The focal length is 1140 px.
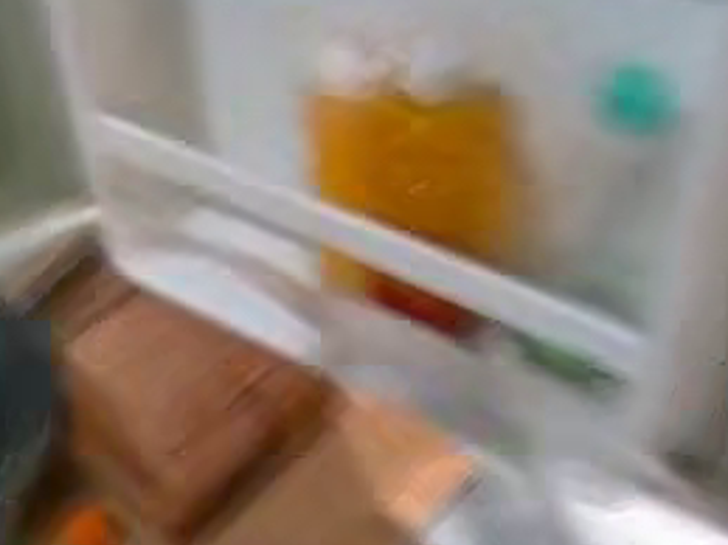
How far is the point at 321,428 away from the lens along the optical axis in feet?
3.117

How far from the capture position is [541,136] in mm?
469

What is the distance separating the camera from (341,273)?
561 millimetres

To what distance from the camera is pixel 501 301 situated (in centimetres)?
47.0

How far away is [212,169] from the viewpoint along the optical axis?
22.14 inches

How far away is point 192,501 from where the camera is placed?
87.5 cm

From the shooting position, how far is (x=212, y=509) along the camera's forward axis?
35.22 inches

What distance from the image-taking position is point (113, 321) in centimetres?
80.0
